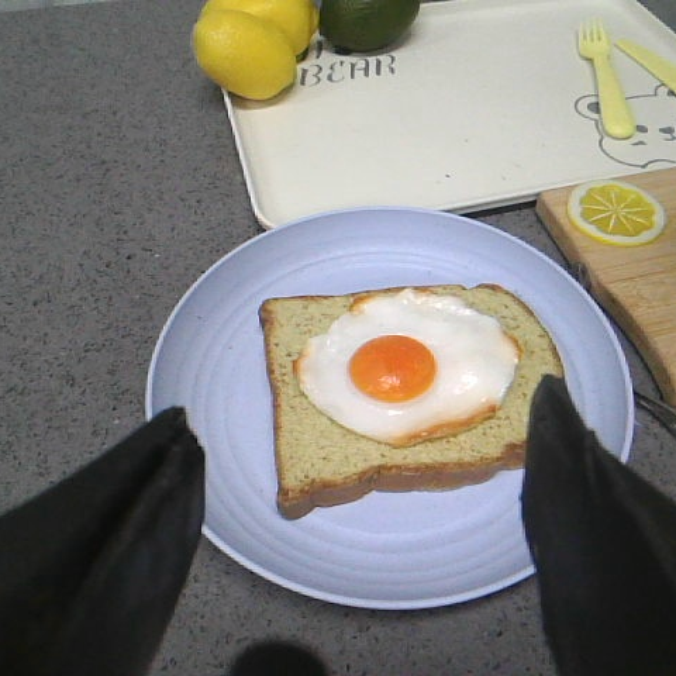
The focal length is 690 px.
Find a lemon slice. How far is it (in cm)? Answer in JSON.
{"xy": [620, 214], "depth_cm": 41.5}
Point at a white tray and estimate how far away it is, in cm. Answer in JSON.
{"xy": [472, 119], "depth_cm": 51.4}
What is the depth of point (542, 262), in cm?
37.2
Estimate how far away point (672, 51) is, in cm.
57.5
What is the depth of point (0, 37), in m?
0.591
